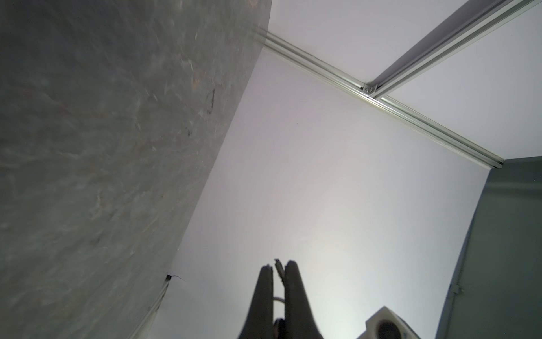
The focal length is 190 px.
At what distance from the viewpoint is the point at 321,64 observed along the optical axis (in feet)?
2.00

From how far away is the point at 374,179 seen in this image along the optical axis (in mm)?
655

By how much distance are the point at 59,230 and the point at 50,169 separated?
43 mm

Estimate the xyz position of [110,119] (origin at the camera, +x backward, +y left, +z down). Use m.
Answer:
(-0.118, 0.102, -0.028)

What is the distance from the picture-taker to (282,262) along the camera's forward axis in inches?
23.70

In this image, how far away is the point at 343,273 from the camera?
633 millimetres

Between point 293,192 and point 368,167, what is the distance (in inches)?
10.82

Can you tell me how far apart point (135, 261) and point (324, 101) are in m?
0.61

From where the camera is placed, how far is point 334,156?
634 mm

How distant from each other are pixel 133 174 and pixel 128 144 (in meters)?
0.03

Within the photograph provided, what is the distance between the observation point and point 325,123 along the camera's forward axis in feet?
2.07

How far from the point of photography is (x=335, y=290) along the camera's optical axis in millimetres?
627

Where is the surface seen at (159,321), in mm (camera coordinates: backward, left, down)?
(-538, 325, 408)

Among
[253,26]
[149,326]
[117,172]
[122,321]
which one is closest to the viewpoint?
[117,172]

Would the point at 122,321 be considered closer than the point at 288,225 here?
Yes

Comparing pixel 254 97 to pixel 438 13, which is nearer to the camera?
pixel 438 13

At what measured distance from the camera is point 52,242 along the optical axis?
11.2 cm
